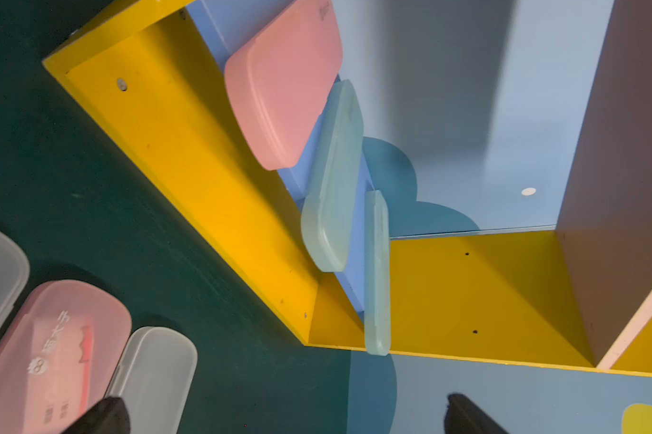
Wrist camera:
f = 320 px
The up/down move of the end effector in its own frame that lines it up with the counter pink case seen at (x=284, y=67) is 77 millimetres up.
Ignoring sideways offset, the counter pink case seen at (x=284, y=67) is ahead of the fingertips along the tool axis by 170 millimetres.
